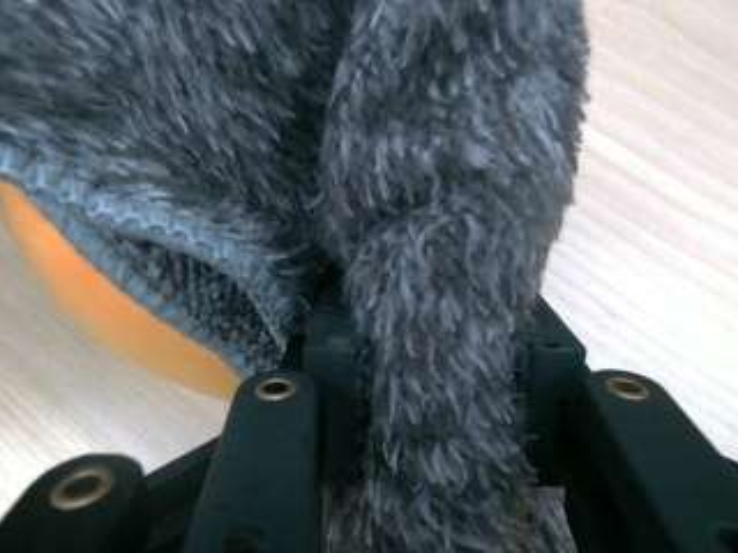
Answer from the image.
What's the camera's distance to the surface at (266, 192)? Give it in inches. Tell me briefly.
From the viewpoint of this photo, the surface at (266, 192) is 3.7 inches away.
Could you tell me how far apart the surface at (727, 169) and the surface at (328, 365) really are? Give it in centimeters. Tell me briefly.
The Euclidean distance from the surface at (727, 169) to the surface at (328, 365) measures 20.7 centimeters.
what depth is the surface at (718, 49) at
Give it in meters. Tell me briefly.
The surface at (718, 49) is at a depth of 0.224 meters.
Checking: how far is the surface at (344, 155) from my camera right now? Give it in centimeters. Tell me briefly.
In camera coordinates, the surface at (344, 155) has a depth of 8.1 centimeters.
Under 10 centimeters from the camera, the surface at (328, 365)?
Yes.
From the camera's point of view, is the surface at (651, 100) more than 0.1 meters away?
Yes.
